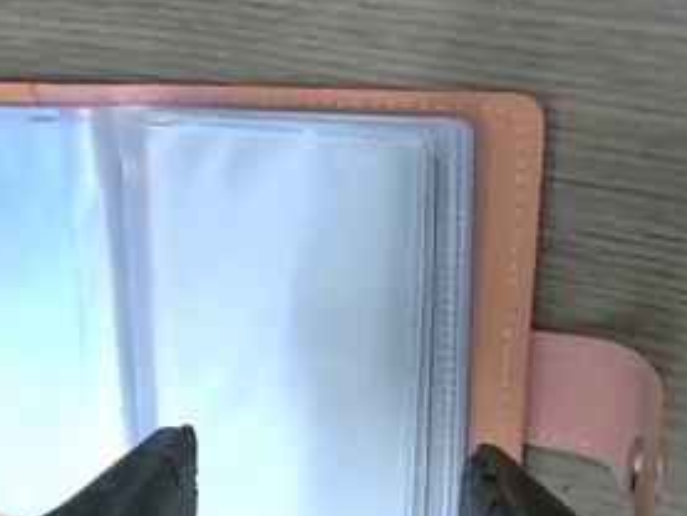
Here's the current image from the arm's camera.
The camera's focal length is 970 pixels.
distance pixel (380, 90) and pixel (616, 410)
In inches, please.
2.7 inches.
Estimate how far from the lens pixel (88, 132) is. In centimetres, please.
19.4 centimetres.
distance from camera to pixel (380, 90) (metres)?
0.173 metres.
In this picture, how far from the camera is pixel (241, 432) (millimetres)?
193 millimetres.
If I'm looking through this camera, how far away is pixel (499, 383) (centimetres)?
17.4 centimetres.
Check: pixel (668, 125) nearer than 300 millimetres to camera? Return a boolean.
True
